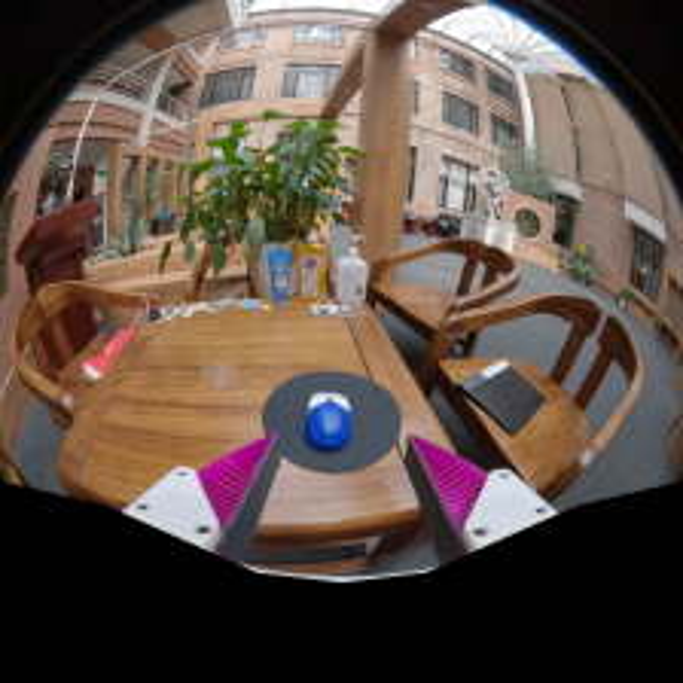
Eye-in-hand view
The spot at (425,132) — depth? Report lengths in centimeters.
~578.0 centimeters

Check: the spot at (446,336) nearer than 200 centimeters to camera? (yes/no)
Yes

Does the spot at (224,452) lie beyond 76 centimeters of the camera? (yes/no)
No

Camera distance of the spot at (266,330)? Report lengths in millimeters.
~618 millimeters

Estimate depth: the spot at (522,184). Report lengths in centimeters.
~588.6 centimeters

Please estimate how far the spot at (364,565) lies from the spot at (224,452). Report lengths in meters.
~0.524 meters

